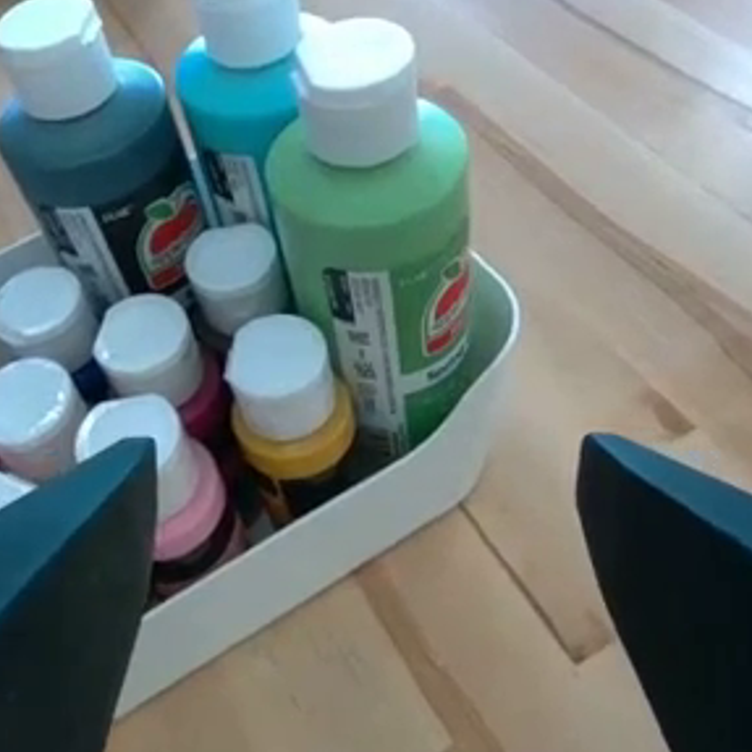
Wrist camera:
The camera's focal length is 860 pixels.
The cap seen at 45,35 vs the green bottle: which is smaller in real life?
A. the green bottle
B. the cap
B
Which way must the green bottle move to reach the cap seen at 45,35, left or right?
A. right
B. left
B
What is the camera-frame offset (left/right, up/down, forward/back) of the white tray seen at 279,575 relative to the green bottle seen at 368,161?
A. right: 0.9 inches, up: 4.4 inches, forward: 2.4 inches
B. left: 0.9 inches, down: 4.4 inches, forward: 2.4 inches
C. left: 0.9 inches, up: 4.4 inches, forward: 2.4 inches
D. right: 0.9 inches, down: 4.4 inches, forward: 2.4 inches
B
